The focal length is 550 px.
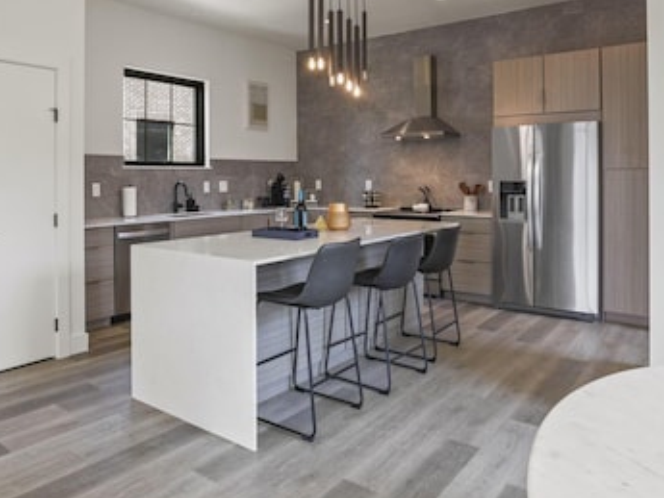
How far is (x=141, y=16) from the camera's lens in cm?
520

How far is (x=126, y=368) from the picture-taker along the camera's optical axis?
3663 mm

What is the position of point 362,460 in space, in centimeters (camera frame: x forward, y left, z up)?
(262, -12, -94)

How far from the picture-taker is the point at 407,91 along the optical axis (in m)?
6.57

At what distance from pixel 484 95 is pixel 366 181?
1728 millimetres

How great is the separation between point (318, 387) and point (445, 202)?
11.7ft

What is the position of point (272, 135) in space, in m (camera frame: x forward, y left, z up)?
(7.01, 0.80, 1.50)

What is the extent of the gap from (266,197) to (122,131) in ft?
7.45

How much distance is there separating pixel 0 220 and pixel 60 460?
68.2 inches

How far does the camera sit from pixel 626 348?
4.40m

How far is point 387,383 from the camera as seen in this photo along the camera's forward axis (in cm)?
343

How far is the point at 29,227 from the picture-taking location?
353cm

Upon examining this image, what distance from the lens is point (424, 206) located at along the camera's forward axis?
6.26 metres

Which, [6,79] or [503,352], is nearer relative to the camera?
[6,79]

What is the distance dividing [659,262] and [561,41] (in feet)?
11.5

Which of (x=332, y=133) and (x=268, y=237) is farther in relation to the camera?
(x=332, y=133)

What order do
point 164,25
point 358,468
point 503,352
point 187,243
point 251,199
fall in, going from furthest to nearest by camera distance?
point 251,199 → point 164,25 → point 503,352 → point 187,243 → point 358,468

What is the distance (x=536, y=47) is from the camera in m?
5.72

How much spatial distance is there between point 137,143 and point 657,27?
449 cm

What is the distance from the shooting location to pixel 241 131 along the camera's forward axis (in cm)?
657

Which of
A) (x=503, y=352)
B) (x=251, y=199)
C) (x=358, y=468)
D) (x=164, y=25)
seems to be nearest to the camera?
(x=358, y=468)

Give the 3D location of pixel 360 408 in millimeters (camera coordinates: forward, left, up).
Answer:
(3161, -138, -864)

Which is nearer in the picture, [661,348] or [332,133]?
[661,348]
